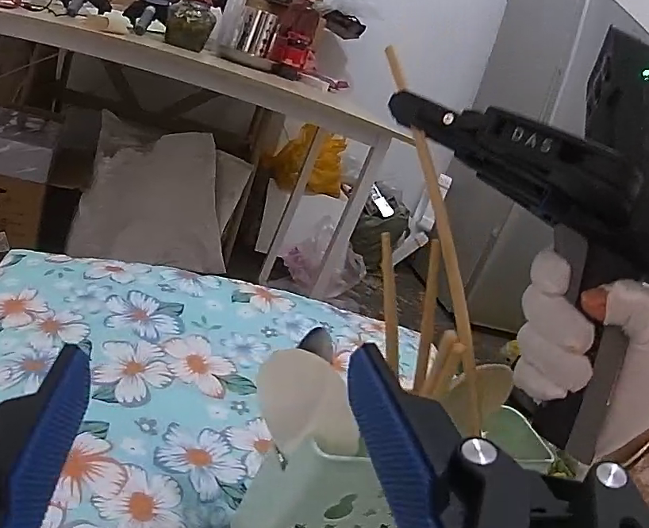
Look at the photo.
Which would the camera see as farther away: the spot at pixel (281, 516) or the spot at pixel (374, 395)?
The spot at pixel (281, 516) is the farther one.
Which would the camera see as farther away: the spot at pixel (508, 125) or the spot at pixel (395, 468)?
The spot at pixel (508, 125) is the farther one.
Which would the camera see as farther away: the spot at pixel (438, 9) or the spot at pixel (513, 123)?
The spot at pixel (438, 9) is the farther one.
